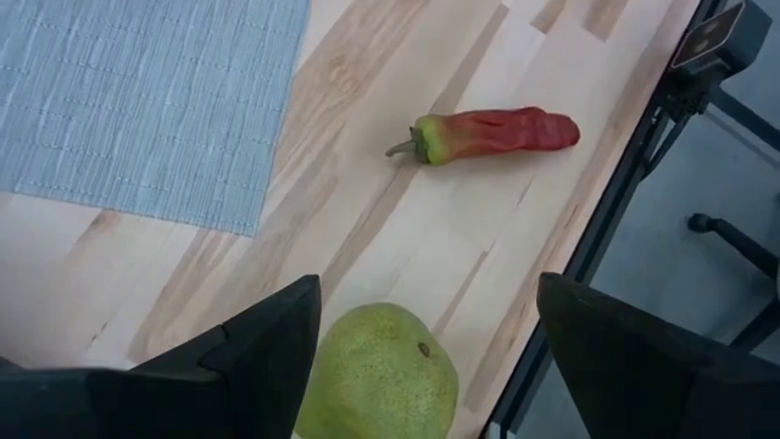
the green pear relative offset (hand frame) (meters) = left: 0.02 / down: 0.08 / forward: 0.06
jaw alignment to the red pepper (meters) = right: 0.05 / up: 0.02
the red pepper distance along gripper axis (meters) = 0.17
